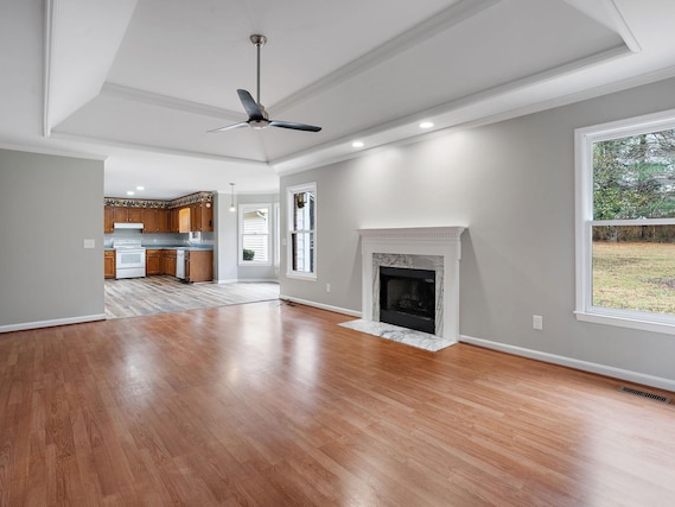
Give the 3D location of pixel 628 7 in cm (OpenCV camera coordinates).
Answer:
(165, -140, 207)

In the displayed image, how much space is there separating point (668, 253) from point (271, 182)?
723 cm

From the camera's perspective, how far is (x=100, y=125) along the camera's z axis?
4.72 m

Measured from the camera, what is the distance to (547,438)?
220cm

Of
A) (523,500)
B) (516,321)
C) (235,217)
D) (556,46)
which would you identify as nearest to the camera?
(523,500)

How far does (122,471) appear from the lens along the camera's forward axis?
6.49 feet

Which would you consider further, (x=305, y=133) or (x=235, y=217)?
(x=235, y=217)

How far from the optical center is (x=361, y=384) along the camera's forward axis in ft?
10.2

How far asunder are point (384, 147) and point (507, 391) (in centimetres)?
345

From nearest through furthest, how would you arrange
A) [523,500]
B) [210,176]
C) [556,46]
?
[523,500]
[556,46]
[210,176]

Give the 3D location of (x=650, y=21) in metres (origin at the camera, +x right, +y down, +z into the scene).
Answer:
(1.88, -1.39, 2.18)

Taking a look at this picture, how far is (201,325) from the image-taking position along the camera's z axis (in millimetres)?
5255

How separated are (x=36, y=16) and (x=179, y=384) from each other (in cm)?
267

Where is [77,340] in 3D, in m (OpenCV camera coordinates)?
(-3.15, 1.05, 4.65)

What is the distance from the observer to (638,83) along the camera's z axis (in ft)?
9.55

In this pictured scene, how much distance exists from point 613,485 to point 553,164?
8.72ft

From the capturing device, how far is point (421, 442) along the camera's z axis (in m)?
2.20

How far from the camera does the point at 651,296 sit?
300cm

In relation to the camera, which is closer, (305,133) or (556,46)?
(556,46)

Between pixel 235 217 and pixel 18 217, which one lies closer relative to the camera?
pixel 18 217

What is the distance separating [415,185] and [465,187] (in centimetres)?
73

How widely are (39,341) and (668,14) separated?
649cm

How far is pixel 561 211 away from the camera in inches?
133
